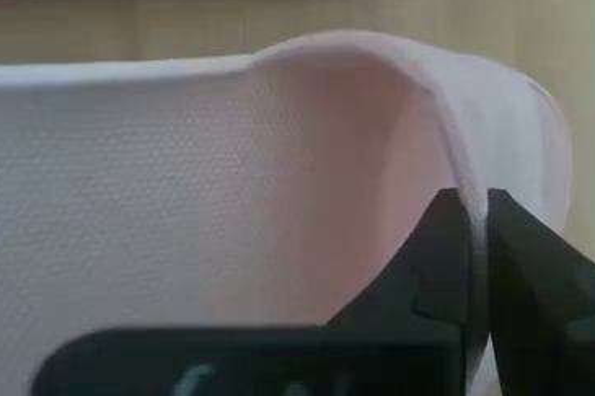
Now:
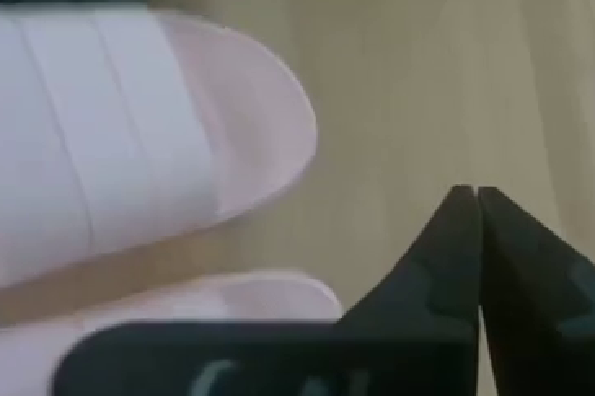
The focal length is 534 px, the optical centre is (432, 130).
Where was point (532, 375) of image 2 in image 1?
on the gripper
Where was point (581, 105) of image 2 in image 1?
out of view
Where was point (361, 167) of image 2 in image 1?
out of view
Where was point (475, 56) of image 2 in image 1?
out of view
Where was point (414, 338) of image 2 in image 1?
on the gripper
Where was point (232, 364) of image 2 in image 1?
on the gripper
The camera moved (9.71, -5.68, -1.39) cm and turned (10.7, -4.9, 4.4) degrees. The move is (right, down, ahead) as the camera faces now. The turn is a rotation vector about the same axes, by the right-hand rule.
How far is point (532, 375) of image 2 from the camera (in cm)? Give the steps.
Same point in image 1: it moves with the camera, so can't triangulate
Estimated depth: about 7.3 cm
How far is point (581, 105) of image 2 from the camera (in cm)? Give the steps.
Same point in image 1: out of view, so can't triangulate
Estimated depth: about 44.1 cm
